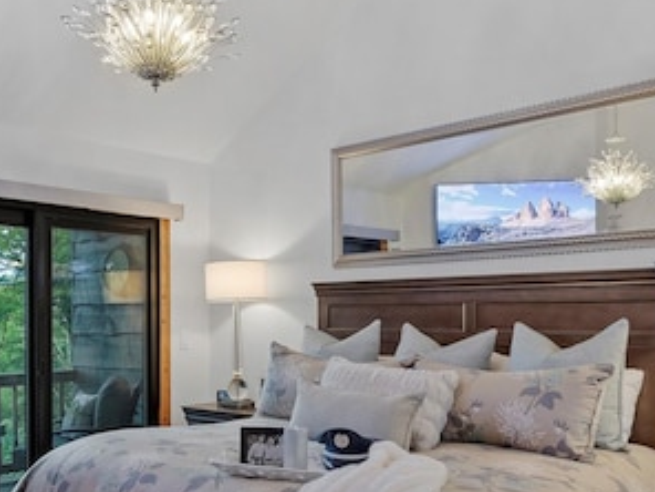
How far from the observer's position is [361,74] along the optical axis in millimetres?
4689

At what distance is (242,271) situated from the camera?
4818 mm

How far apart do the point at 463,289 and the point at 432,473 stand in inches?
79.7

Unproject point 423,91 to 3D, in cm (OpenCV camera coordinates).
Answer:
(53, -87, 442)

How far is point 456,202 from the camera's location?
4.20 m

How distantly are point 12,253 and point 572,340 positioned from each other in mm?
3102

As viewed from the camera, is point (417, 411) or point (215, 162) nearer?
point (417, 411)

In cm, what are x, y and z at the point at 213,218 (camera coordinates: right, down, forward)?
(-85, -20, 544)

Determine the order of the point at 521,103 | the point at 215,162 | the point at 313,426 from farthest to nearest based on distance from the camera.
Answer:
the point at 215,162 → the point at 521,103 → the point at 313,426

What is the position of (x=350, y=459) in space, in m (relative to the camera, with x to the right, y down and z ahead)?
(0.07, 0.73, 2.53)

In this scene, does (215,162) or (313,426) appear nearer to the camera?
(313,426)

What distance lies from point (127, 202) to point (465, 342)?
2.36 metres

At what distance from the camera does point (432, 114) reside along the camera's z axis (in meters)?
4.37

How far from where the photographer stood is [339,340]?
14.3ft

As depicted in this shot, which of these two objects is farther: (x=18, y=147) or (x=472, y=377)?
(x=18, y=147)

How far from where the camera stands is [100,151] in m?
4.74

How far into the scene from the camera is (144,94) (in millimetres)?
4584

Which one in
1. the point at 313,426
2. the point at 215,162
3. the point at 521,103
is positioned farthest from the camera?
the point at 215,162

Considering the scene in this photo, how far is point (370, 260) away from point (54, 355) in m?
2.02

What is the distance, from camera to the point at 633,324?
3.57 meters

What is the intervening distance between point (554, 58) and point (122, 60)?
223cm

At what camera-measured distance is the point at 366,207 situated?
459 cm

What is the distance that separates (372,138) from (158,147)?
4.92 ft
